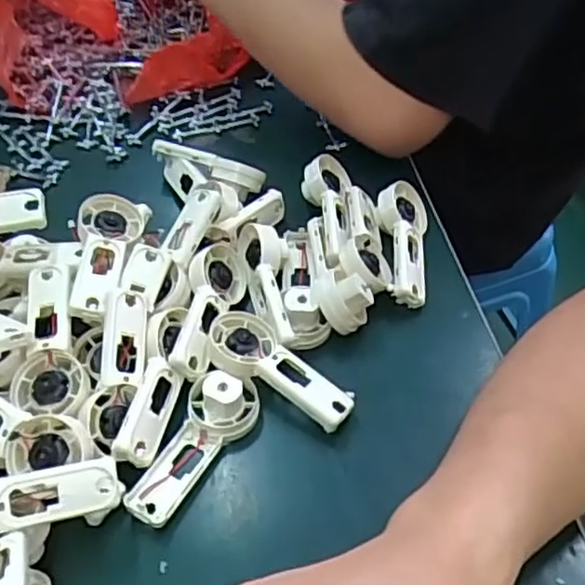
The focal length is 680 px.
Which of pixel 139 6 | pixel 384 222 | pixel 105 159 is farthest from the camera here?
pixel 139 6

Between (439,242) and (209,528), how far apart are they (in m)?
0.24

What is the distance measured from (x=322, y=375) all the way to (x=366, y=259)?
8.2cm

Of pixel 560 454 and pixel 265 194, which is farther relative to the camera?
pixel 265 194

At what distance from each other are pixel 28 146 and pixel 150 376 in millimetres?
278

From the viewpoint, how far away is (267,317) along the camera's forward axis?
1.364 ft

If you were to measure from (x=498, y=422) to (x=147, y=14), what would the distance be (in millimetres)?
545

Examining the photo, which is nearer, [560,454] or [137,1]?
[560,454]

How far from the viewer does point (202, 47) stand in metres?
0.59

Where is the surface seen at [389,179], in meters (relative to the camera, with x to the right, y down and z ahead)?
(0.067, -0.078, 0.469)

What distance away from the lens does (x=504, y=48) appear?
18.94 inches

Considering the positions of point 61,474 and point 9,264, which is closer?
point 61,474

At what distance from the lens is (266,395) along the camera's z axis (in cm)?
40.6

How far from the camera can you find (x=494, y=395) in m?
0.32

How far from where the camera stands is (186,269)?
1.421ft

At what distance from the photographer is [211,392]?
378 millimetres

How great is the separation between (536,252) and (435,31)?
473 mm

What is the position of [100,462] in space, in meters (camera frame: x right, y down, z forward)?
(-0.092, 0.082, 0.333)

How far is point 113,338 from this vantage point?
0.38m

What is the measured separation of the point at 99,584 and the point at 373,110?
414mm

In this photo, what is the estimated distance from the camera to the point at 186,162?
50.2 cm

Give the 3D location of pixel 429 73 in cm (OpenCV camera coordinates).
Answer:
(9.3, -14.9, 45.4)

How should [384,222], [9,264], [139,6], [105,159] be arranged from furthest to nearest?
[139,6] → [105,159] → [384,222] → [9,264]
